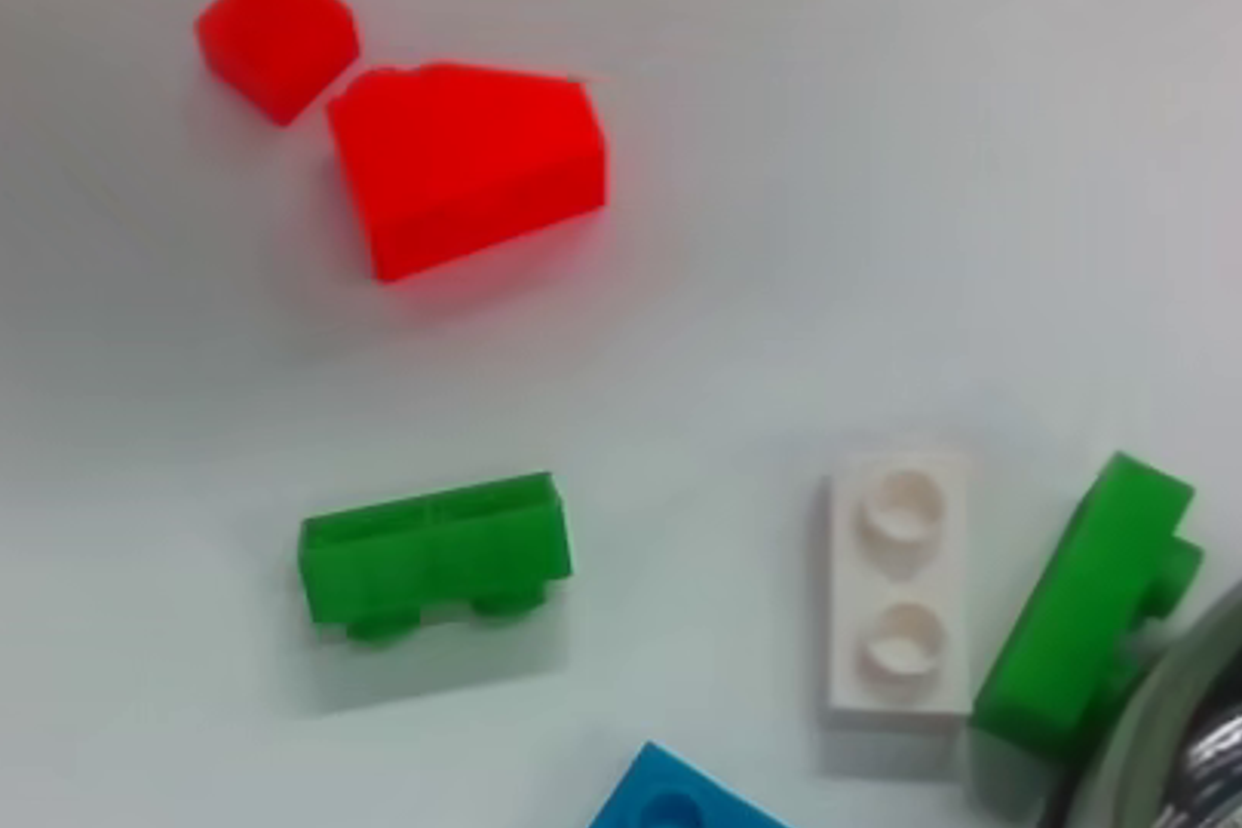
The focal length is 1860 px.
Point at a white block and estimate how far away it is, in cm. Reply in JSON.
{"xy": [903, 587], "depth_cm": 21.8}
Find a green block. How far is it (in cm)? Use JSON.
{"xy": [437, 553], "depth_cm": 21.9}
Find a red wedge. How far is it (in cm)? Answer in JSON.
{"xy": [470, 167], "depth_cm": 23.3}
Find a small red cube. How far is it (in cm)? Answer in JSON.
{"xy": [280, 35], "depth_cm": 24.9}
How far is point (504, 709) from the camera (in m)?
0.226
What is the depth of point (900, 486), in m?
0.222
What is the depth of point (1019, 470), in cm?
22.6
